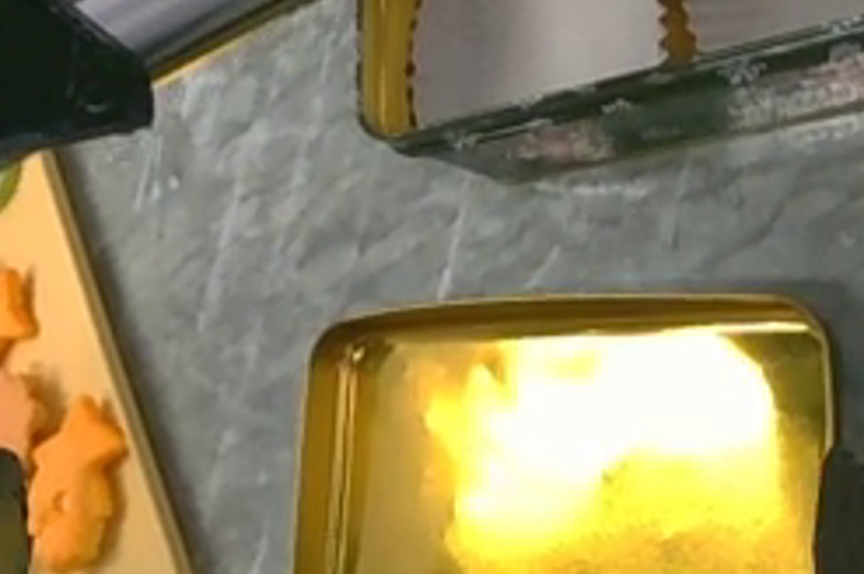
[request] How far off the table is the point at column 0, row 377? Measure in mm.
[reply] It's 16 mm up.
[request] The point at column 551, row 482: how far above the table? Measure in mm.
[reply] Its height is 0 mm.
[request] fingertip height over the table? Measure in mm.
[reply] The tips are 207 mm up.
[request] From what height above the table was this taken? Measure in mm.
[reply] It's 321 mm up.
